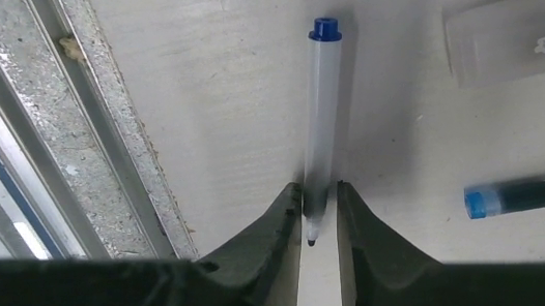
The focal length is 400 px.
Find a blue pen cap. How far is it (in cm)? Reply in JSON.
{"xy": [482, 201], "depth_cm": 14.6}
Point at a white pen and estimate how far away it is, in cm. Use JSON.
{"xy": [325, 37], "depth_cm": 11.5}
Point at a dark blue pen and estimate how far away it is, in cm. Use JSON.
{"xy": [527, 194], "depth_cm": 14.3}
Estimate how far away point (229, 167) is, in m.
0.146
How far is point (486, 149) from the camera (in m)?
0.141
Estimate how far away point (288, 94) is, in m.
0.132
